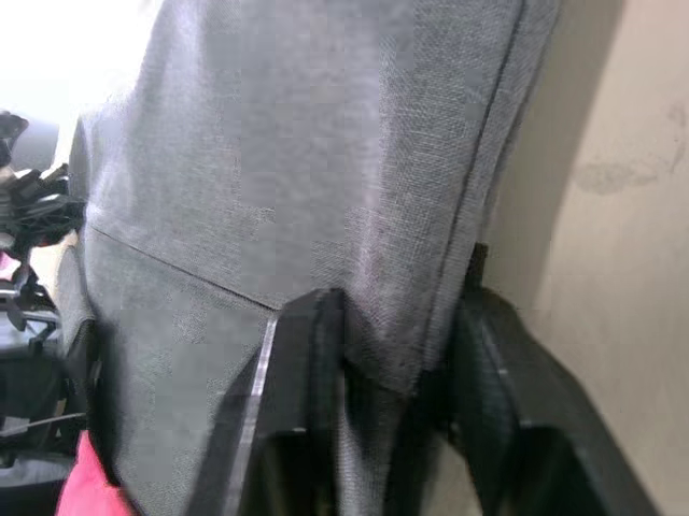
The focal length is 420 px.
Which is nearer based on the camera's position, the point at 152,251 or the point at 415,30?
the point at 415,30

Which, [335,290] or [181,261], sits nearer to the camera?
[335,290]

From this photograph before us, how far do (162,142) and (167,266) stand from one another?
49 mm

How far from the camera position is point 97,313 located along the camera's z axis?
20.1 cm

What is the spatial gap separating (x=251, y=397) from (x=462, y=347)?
1.38 inches

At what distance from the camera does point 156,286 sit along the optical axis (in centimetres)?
15.9

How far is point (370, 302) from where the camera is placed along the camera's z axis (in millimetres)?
85

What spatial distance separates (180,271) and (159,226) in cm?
2.6

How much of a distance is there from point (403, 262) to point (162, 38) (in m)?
0.156

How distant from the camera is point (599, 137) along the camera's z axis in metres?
0.093

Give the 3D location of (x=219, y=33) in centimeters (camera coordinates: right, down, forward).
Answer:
(-4.2, -7.6, 14.2)

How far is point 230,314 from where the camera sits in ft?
0.402

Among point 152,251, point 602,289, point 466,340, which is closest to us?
point 466,340

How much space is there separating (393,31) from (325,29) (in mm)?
26

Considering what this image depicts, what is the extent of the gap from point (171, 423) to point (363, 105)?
0.119m

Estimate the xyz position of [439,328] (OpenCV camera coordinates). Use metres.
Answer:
(0.018, 0.013, 0.078)

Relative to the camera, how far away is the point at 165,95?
0.166 m

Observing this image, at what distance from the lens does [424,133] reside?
80 millimetres

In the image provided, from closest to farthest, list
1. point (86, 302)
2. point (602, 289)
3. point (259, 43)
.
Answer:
point (602, 289) → point (259, 43) → point (86, 302)

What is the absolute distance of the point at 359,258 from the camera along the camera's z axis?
0.299ft

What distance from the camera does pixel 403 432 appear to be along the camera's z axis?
80 millimetres

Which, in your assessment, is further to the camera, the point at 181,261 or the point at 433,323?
the point at 181,261

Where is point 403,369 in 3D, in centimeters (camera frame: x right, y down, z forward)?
(1.1, 2.1, 8.0)
